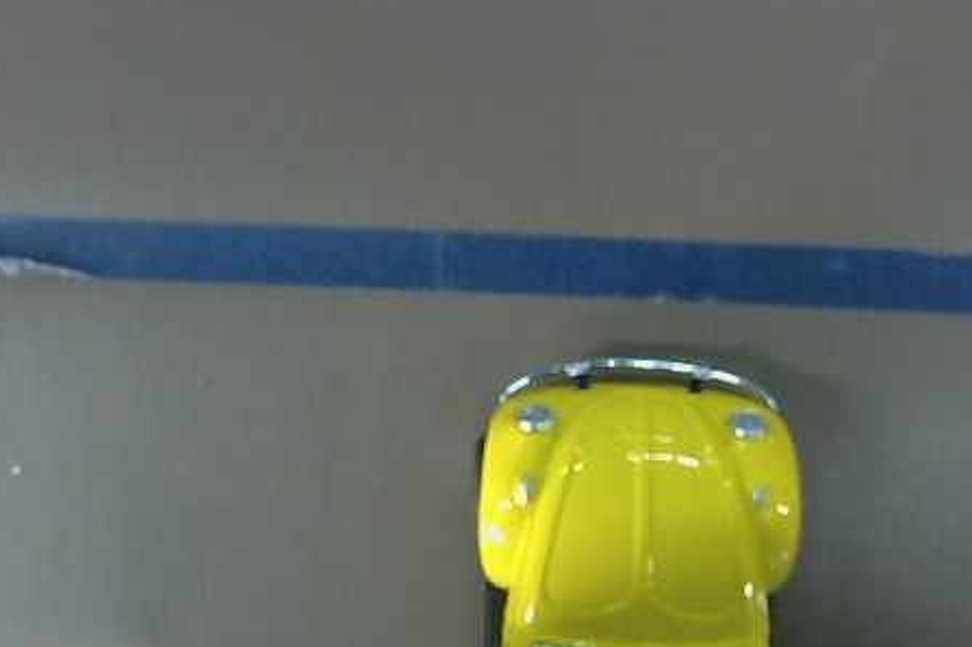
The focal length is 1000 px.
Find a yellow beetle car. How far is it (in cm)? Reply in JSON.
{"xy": [638, 506], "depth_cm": 13.6}
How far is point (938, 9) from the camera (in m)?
0.16
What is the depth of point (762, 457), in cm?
14.2
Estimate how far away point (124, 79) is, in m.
0.17
